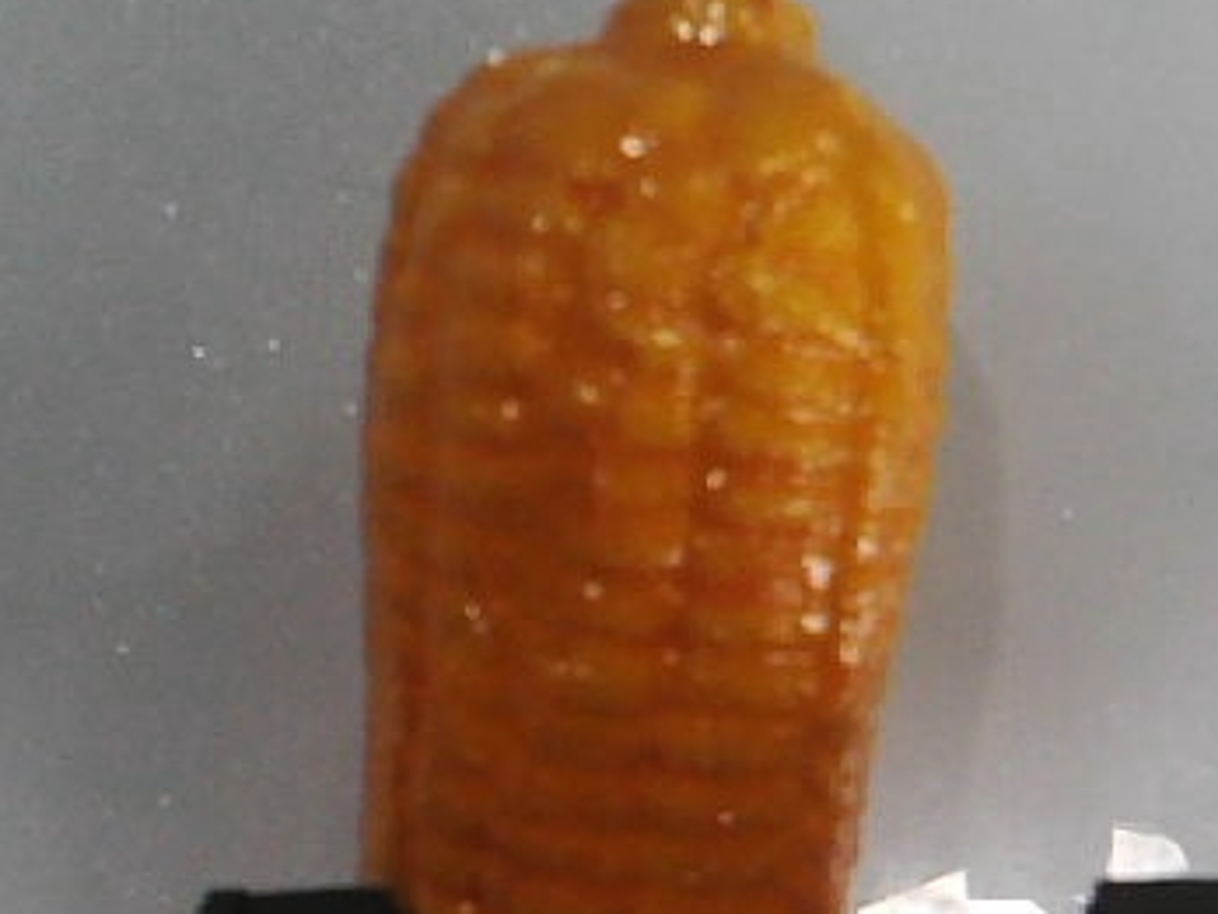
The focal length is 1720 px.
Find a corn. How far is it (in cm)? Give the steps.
Position in the image: (659, 362)
Edges: (372, 691), (871, 727)
Apparent size = √((871 − 372)² + (727 − 691)²) = 500 px
Actual size ≈ 3.6 cm
Distance = focal length × actual size / apparent size = 1720 × 3.6 / 500 = 12.4 cm
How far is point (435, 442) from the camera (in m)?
0.117
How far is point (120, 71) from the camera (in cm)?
15.4
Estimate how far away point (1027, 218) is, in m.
0.155
